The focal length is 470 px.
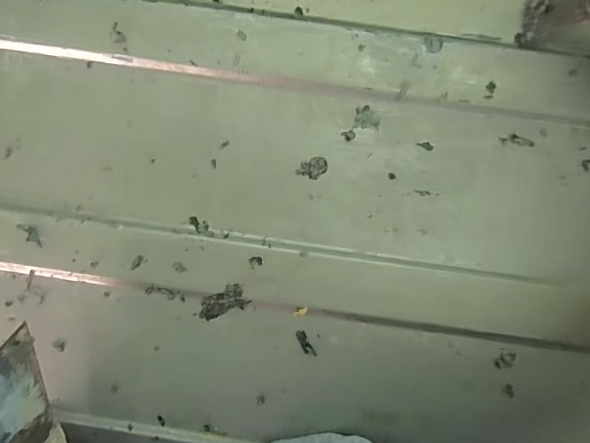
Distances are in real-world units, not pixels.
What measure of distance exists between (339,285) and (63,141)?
0.22 m

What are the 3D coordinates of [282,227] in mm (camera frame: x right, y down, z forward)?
(-10, 5, 337)

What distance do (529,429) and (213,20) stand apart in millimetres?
370

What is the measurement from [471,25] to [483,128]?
0.07m

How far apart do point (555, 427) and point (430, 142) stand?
0.750 ft

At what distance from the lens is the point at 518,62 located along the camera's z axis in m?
0.34

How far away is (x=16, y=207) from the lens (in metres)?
0.33

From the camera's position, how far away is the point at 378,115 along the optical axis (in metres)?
0.34

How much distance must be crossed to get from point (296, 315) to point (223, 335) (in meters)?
0.06

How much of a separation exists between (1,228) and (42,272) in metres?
0.04

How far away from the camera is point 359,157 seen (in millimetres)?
336

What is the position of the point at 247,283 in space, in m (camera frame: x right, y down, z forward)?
(-0.035, 0.045, 0.335)

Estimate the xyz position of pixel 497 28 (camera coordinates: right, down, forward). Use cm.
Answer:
(13.6, -13.0, 34.1)

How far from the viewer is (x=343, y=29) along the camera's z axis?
0.33m

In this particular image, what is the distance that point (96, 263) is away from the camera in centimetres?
33.1

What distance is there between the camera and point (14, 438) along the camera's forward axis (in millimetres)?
285

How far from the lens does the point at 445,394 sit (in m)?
0.35

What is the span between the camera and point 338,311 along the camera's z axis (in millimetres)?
341
